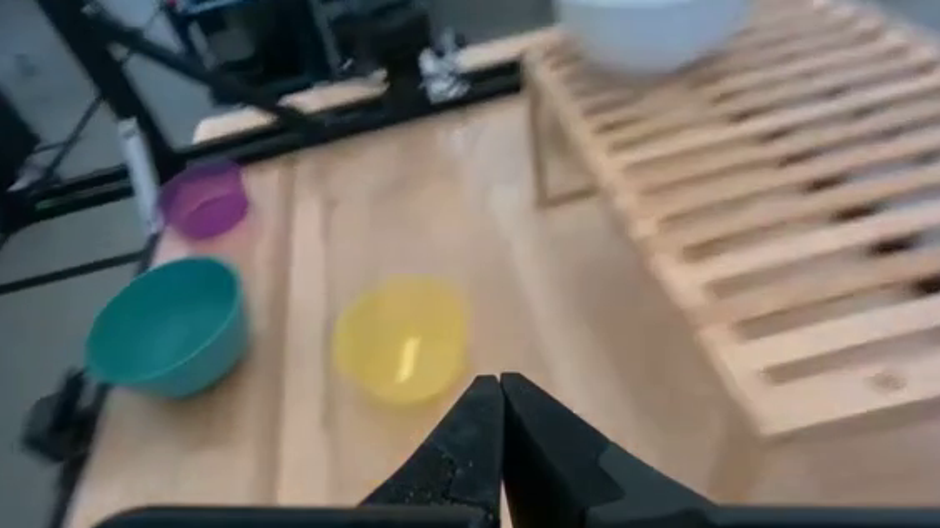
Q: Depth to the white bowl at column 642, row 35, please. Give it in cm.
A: The white bowl at column 642, row 35 lies at roughly 32cm from the camera.
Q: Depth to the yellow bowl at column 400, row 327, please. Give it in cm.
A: The yellow bowl at column 400, row 327 lies at roughly 50cm from the camera.
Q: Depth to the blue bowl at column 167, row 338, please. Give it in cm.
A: The blue bowl at column 167, row 338 lies at roughly 53cm from the camera.
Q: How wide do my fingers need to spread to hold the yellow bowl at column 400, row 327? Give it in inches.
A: Side to side, the width of the yellow bowl at column 400, row 327 is about 4in.
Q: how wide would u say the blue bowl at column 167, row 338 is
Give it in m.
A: The blue bowl at column 167, row 338 has a width of 0.14m.
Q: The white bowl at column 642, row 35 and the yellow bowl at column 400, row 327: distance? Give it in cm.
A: Measured in 3D, the distance from the white bowl at column 642, row 35 to the yellow bowl at column 400, row 327 is 30cm.
